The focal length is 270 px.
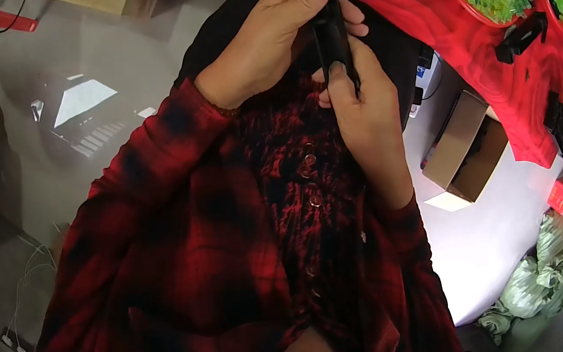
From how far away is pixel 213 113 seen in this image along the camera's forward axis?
0.23 metres

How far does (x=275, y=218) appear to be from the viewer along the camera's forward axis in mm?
227

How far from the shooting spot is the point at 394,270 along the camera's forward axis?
215 millimetres

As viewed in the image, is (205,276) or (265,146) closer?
(205,276)

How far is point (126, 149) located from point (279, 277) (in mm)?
200

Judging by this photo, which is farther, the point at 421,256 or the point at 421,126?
the point at 421,126

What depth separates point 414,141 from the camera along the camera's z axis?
3.173ft

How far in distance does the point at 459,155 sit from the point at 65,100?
206.2 centimetres

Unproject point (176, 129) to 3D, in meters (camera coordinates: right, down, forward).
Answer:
(-0.096, -0.041, 0.229)

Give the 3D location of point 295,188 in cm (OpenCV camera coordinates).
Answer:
(1.3, 1.2, 24.9)

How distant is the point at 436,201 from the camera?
0.93m

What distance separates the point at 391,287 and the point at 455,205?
968 millimetres

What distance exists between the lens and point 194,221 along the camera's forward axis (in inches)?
7.34

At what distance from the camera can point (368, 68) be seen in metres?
0.21

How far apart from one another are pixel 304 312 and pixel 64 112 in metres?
1.83

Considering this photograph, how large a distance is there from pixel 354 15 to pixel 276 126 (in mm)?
145

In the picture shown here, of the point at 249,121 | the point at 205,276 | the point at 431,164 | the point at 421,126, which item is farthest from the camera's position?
the point at 421,126

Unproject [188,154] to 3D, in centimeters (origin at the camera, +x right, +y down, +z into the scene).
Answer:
(-9.0, -2.0, 24.8)

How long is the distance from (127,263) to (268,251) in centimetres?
10.4

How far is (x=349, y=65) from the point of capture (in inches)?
8.92

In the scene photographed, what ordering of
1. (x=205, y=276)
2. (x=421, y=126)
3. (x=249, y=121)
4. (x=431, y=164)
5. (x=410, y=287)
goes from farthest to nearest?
(x=421, y=126) > (x=431, y=164) > (x=249, y=121) > (x=410, y=287) > (x=205, y=276)

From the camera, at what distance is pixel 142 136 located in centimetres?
23.7

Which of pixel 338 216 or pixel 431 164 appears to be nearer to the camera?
pixel 338 216
